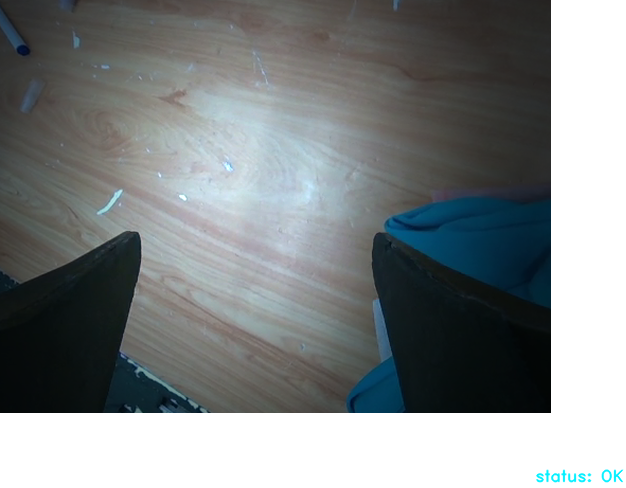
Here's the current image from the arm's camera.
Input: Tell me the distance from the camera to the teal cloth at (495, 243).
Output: Approximately 17.7 cm.
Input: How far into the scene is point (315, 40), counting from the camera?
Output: Depth: 24.1 cm.
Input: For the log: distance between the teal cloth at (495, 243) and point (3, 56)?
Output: I'd say 42.2 cm.
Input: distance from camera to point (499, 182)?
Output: It's about 20.7 cm away.
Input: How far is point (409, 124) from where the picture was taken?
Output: Around 22.3 cm.
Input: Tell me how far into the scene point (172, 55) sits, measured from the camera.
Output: Around 28.4 cm.
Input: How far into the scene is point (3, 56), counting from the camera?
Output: 36.4 cm.
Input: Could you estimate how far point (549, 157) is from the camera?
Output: 19.8 cm.
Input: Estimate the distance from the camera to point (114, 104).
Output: I'd estimate 31.0 cm.
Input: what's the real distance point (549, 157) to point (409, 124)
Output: Roughly 6.6 cm.
